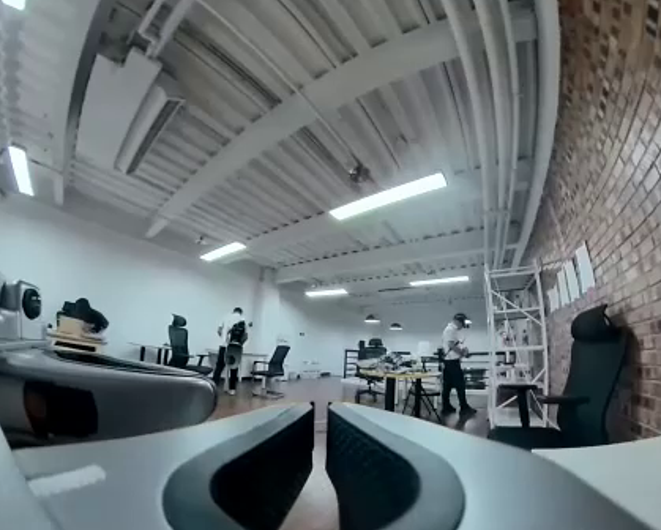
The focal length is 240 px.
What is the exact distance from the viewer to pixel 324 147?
7.546 ft

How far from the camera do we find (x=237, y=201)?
3172 millimetres

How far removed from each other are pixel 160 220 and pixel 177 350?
2027 mm

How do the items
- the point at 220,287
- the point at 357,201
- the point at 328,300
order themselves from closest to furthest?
the point at 357,201 → the point at 220,287 → the point at 328,300

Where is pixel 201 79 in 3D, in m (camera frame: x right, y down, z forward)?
(-1.010, -1.503, 1.510)

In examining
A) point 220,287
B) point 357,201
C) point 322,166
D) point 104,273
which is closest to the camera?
point 357,201

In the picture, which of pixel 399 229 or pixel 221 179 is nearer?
pixel 221 179

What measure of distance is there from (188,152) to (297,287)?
365.5cm

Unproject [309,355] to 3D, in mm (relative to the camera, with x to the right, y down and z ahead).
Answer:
(-452, 2005, 5003)

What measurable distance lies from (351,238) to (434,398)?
121.77 inches

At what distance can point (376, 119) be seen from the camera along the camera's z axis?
1930mm

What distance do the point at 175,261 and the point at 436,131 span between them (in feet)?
14.566

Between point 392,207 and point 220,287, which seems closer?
point 392,207

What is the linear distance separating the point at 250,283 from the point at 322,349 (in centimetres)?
223.4

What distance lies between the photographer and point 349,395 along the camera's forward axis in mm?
4134

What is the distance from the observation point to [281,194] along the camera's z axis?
305.0 centimetres

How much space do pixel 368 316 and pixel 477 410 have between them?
2.825 m

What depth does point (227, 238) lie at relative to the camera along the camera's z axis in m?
4.342

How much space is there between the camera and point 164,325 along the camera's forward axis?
3538mm

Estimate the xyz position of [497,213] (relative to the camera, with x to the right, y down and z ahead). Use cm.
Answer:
(187.2, -60.3, 236.1)

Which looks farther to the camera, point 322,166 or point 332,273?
point 332,273

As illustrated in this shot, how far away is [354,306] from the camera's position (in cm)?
528.1

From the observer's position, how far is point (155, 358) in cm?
327.7
